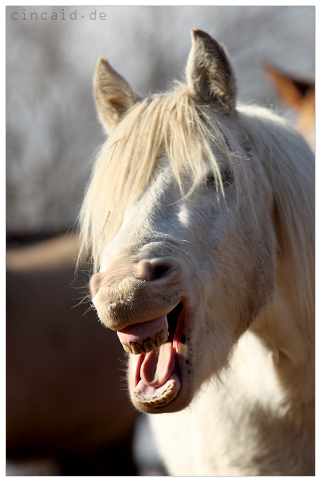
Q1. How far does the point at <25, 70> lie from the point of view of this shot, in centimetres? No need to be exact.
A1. Roughly 262 centimetres

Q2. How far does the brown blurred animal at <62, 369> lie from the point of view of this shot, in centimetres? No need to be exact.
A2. Roughly 196 centimetres

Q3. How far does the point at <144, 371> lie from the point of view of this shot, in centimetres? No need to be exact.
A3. Roughly 104 centimetres

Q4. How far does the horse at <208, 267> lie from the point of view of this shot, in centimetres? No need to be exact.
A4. Roughly 109 centimetres

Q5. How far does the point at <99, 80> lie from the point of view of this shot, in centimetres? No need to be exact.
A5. Roughly 127 centimetres

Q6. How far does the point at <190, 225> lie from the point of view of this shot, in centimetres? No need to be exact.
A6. Roughly 107 centimetres

